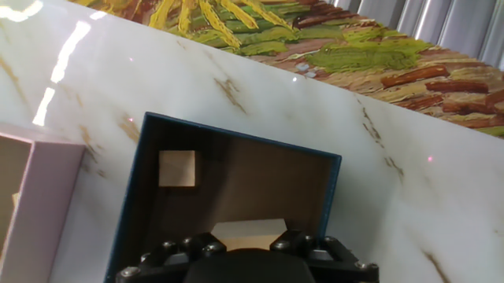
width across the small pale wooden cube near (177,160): 0.032 meters
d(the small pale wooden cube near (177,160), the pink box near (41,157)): 0.100 meters
